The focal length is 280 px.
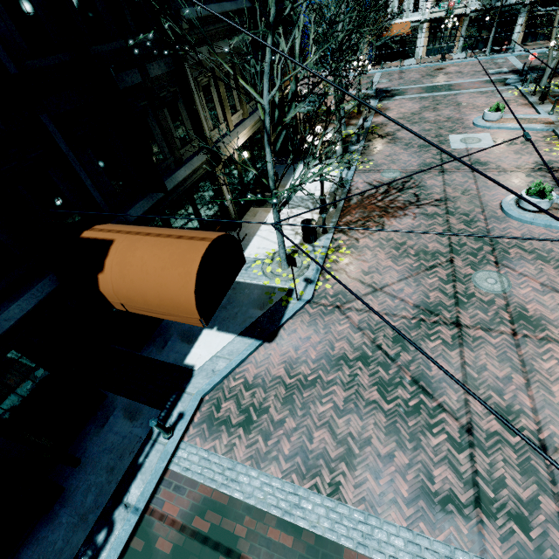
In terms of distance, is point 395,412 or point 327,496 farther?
point 395,412

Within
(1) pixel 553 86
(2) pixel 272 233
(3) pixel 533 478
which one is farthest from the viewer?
(1) pixel 553 86

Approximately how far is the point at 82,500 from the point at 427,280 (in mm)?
10959

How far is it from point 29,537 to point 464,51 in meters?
47.8

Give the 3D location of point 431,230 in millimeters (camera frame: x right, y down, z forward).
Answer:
(6006, -1956, 11078)

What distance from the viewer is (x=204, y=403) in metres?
7.52

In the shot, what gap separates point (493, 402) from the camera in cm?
645

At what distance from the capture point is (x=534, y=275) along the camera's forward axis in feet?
28.7

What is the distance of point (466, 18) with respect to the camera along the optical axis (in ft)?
98.3

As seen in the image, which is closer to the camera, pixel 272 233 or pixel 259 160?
pixel 272 233

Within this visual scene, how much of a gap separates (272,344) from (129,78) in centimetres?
835

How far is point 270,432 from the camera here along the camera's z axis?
6.75 m

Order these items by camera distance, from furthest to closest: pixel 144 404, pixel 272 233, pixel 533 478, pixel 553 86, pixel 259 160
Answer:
pixel 553 86
pixel 259 160
pixel 272 233
pixel 144 404
pixel 533 478

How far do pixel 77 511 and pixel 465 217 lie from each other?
15031 mm

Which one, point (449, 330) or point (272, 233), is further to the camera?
point (272, 233)

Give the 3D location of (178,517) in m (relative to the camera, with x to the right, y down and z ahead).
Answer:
(-2.11, 4.99, 5.86)

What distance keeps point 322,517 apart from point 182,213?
31.4ft

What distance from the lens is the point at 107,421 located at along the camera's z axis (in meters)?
7.46

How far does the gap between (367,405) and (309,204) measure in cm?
959

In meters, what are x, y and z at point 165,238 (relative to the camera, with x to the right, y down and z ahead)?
(-2.23, -0.79, 5.46)

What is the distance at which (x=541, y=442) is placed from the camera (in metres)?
5.78

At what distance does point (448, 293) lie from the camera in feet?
28.9

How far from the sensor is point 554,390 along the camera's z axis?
252 inches
